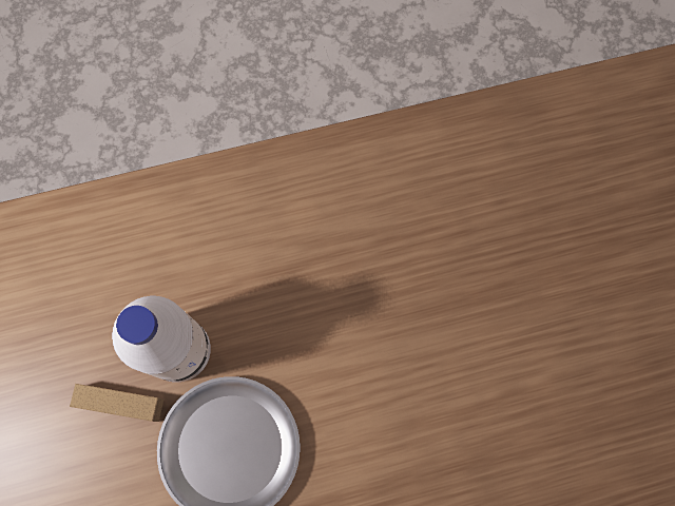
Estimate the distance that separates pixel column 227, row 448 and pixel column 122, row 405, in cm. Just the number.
11.0
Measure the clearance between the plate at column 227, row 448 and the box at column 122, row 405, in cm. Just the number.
0.7
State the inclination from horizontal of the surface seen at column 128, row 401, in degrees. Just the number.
0
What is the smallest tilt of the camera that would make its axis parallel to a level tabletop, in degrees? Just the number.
76
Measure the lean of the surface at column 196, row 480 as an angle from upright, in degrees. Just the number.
90
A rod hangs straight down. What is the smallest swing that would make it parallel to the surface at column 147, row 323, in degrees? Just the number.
90
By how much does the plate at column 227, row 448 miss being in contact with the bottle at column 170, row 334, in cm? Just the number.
1.1
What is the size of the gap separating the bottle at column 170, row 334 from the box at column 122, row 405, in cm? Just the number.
1.8
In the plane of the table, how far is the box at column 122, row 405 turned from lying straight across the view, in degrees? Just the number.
10
